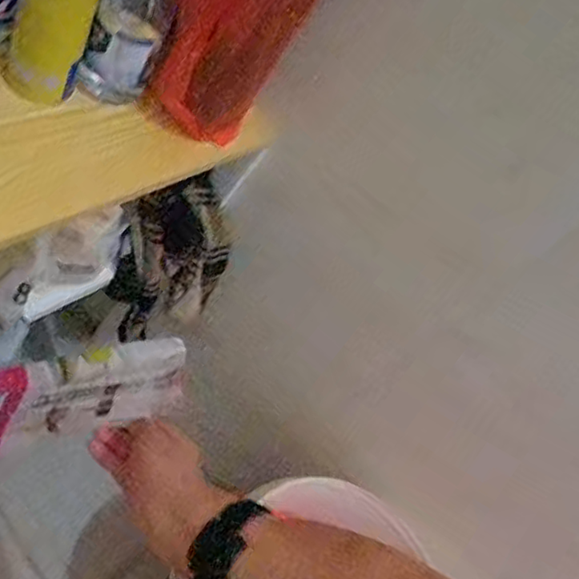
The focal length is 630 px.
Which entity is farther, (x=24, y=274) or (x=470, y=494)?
(x=470, y=494)

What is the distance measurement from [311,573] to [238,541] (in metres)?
0.06

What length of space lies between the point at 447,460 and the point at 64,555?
557 mm

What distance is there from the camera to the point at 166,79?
0.60 m

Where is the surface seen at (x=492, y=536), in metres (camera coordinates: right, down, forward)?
(0.249, 0.303, 0.822)

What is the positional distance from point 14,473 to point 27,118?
0.58m

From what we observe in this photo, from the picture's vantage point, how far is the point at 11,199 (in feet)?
1.75

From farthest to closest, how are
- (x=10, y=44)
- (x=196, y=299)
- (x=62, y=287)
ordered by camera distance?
(x=196, y=299) > (x=62, y=287) > (x=10, y=44)

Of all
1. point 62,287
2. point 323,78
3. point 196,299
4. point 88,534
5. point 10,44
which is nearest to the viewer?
point 10,44

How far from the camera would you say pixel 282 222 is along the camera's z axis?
768mm

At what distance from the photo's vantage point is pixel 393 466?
84.7 centimetres

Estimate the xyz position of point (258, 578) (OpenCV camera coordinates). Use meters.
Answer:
(-0.021, 0.186, 0.422)

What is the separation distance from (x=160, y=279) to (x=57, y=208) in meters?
0.23

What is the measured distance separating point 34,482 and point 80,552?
121 millimetres

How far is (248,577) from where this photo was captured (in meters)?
0.42

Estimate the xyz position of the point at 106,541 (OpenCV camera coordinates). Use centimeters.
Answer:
(-27.3, 37.4, 95.2)

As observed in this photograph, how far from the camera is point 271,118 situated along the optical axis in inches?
27.36

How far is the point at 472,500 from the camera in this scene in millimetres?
819

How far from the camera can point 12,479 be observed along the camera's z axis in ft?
3.01

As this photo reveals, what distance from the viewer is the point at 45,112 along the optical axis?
0.57 meters

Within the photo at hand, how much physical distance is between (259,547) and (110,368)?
296 mm

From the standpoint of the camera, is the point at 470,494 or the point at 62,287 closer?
the point at 62,287

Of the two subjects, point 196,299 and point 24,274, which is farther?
point 196,299
